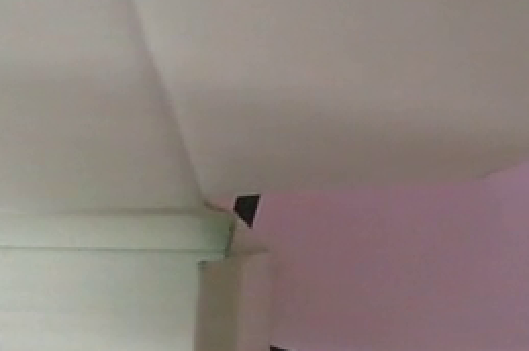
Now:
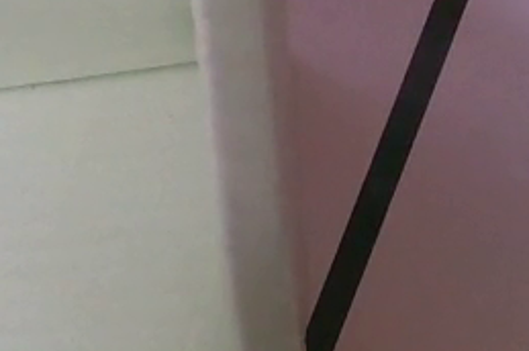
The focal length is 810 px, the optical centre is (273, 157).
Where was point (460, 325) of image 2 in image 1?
[330, 222]
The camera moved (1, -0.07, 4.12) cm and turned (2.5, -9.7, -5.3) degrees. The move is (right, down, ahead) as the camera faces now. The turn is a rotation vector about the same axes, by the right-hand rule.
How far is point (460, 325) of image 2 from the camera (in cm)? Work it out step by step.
Match in image 1: (330, 222)
Lens distortion: small
Without the rotation = (330, 222) rotated by (-2.5, 9.7, 5.3) degrees = (463, 272)
Disparity in y = 272 − 325 = -53 px
Pixels from centre = 272 − 157 = 115 px
Depth = (focal length × move down − pixels from centre × move ahead) / disparity = (810 × (-0.07) − 115 × 4.12) / (-53) = (-56.7 − 473.8) / (-53) = -530.5 / (-53) = 10.0 cm
